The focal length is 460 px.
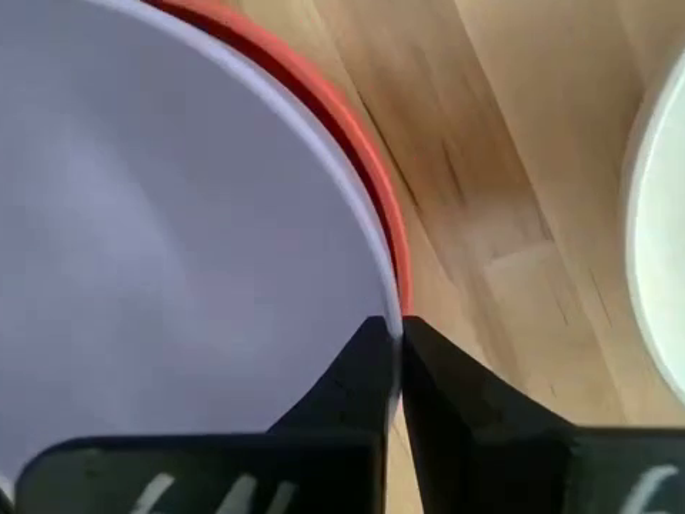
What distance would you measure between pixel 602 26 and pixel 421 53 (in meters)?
0.059

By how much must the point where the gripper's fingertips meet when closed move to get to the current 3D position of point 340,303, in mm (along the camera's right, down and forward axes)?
(-14, -7, 10)

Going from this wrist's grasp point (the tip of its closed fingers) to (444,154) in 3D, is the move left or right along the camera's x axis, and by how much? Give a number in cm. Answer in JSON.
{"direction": "right", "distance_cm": 2.5}

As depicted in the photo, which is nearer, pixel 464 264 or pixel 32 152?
pixel 32 152

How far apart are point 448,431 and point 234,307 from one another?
3.50 inches

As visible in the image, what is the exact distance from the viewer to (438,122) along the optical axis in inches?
6.80

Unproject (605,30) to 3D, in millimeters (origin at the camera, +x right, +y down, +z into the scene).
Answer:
(86, -74, 148)

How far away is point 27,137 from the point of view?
0.122m

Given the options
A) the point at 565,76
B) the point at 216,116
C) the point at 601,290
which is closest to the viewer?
the point at 216,116

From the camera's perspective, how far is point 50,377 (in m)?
0.146

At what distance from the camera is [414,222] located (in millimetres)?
189

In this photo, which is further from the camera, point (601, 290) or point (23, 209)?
point (601, 290)

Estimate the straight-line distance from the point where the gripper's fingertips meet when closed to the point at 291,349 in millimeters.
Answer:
39

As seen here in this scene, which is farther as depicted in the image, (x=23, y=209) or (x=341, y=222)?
(x=23, y=209)

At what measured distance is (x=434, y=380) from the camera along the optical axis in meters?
0.073

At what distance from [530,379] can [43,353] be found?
182 millimetres

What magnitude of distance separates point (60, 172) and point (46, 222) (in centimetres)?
1.7

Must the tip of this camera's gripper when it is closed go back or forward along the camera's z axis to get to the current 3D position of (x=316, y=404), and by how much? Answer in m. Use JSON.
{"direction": "back", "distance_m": 0.043}

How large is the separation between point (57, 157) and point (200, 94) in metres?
0.051

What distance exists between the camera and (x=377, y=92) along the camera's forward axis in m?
0.176

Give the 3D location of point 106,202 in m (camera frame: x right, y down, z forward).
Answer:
(-0.068, -0.016, 0.135)

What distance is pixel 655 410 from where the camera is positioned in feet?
0.610

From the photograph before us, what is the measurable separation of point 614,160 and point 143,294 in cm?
16.5

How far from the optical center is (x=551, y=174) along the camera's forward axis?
16.8 cm

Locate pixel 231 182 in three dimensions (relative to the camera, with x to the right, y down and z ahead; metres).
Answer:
(-0.028, -0.019, 0.119)

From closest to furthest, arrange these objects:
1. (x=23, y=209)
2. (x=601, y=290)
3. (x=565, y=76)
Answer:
1. (x=23, y=209)
2. (x=565, y=76)
3. (x=601, y=290)

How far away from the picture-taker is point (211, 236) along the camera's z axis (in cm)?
13.3
